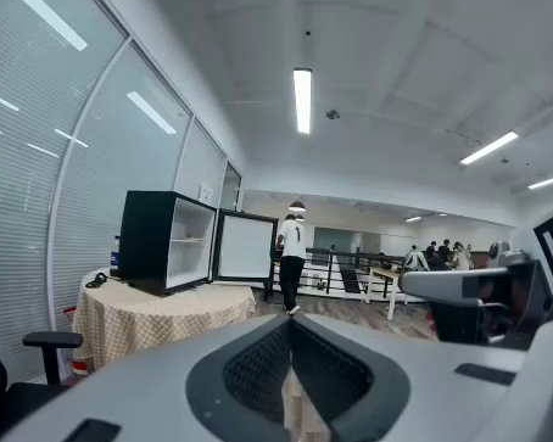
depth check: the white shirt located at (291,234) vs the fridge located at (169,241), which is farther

I'd go with the white shirt.

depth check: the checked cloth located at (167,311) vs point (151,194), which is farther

I'd go with point (151,194).

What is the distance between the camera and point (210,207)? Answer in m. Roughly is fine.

1.09 m or so.

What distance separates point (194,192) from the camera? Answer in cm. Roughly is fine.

Estimated at 219 cm.

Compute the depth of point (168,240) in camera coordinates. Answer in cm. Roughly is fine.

Around 75 cm.

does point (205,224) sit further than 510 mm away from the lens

yep

